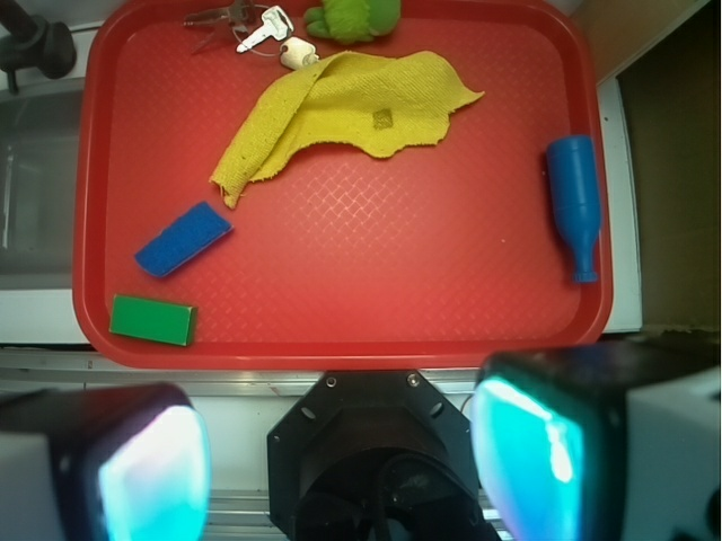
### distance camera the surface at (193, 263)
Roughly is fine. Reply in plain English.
I'd estimate 31 centimetres.

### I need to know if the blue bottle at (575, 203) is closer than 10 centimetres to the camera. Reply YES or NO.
NO.

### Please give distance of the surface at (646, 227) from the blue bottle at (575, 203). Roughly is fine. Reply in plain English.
I get 9 centimetres.

